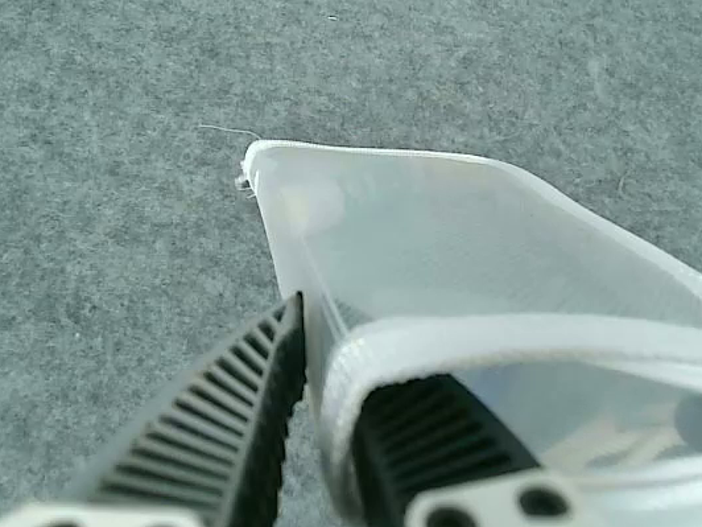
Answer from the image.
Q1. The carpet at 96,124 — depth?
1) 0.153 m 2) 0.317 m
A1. 2

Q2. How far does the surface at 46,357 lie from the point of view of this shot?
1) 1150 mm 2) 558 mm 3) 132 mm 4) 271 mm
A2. 4

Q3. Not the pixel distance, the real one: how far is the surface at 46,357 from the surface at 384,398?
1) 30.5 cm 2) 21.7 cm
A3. 2

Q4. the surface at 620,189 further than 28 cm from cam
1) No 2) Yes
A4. 2

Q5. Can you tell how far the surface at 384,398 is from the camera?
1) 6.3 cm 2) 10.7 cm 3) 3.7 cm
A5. 2

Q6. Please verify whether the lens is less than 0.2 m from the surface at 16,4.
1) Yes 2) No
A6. 2

